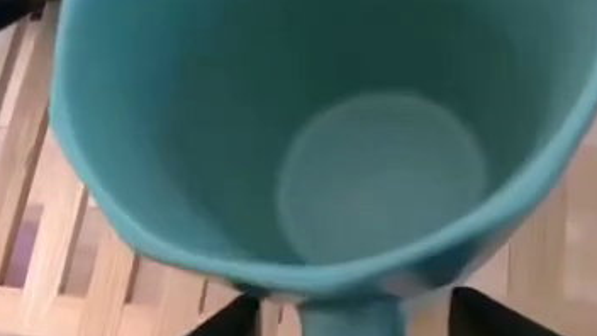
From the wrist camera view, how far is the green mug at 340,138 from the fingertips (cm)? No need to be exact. 5 cm, roughly.
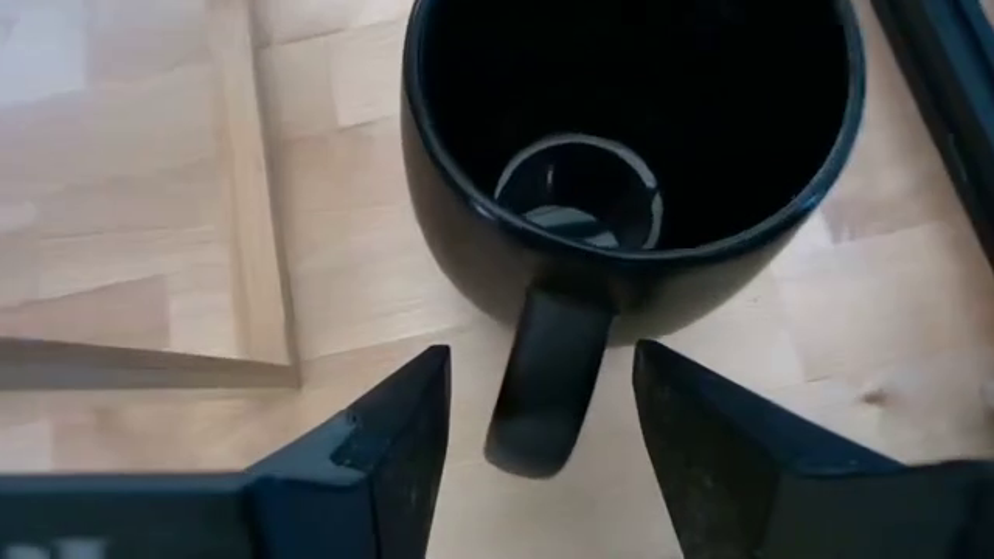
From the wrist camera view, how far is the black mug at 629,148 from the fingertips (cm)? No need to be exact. 8 cm, roughly.
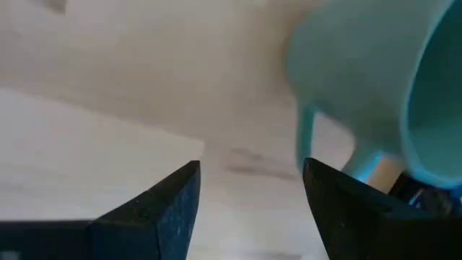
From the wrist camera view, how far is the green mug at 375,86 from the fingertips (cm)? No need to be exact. 6 cm, roughly.
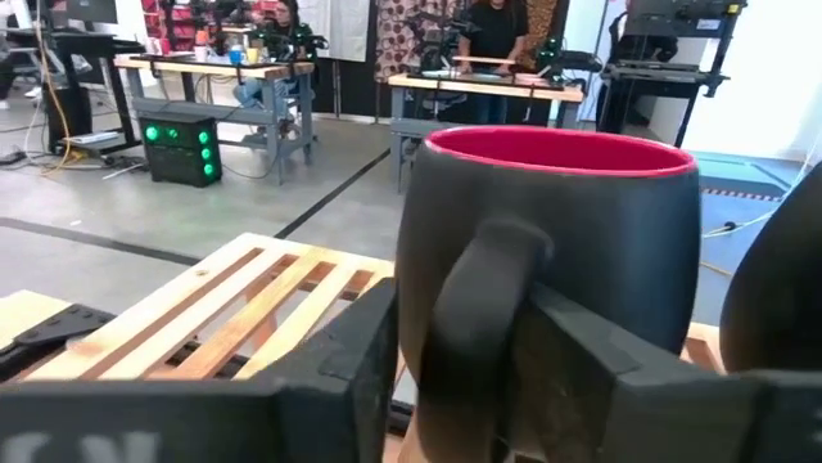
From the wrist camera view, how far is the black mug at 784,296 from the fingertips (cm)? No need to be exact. 13 cm, roughly.
